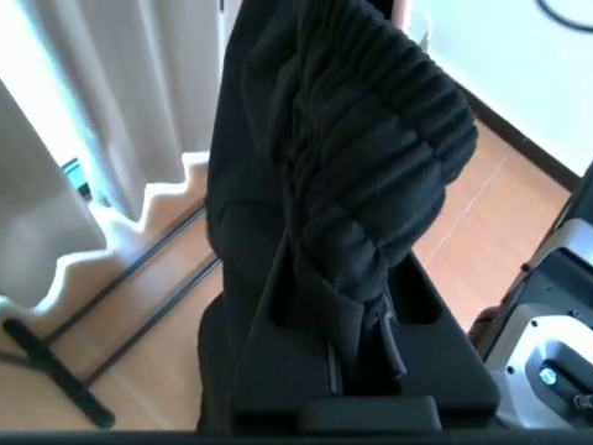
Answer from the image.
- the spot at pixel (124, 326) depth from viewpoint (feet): 3.8
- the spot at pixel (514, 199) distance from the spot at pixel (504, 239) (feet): 0.6
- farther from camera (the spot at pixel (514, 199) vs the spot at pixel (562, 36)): spot at pixel (514, 199)
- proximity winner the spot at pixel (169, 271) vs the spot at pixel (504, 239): spot at pixel (169, 271)
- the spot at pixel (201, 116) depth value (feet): 4.0
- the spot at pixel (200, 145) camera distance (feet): 4.4
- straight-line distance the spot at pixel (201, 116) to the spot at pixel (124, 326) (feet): 2.1
